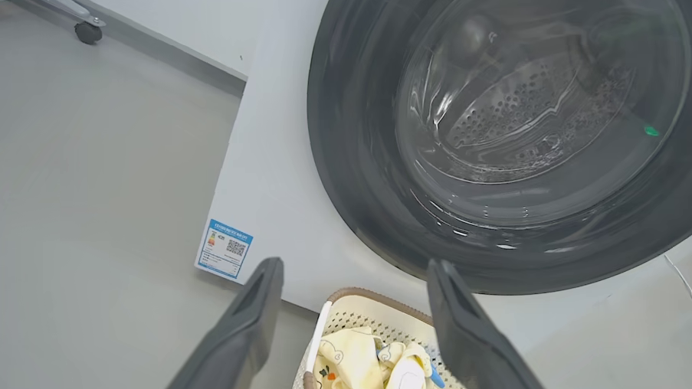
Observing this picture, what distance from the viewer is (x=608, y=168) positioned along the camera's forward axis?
1.465ft

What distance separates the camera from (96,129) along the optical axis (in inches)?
31.21

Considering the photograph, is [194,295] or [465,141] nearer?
[465,141]

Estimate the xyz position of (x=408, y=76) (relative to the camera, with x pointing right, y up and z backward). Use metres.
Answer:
(0.066, 0.124, -0.406)

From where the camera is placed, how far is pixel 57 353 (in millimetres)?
455

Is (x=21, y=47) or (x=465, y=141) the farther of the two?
(x=21, y=47)

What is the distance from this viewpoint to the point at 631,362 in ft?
3.230

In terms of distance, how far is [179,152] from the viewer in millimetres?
845

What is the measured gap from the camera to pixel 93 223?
24.32 inches

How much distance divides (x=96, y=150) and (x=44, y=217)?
0.648ft

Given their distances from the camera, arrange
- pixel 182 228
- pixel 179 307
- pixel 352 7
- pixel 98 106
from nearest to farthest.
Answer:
1. pixel 352 7
2. pixel 179 307
3. pixel 182 228
4. pixel 98 106

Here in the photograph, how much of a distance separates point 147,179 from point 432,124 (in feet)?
1.880

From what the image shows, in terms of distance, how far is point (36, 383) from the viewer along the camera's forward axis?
42.3cm

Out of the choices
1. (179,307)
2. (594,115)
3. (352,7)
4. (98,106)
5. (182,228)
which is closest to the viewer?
(352,7)

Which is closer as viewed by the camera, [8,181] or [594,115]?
[594,115]

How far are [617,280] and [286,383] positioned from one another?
0.497 metres

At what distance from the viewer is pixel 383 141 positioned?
1.419 ft

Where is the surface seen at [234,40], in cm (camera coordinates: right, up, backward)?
(-31.2, 43.1, -108.5)

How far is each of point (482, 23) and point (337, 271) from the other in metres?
0.373

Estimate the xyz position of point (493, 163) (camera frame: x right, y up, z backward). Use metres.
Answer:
(0.191, 0.039, -0.487)

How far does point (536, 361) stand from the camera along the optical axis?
817 millimetres

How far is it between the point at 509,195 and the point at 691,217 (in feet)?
0.642

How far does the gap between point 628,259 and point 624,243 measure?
0.073ft
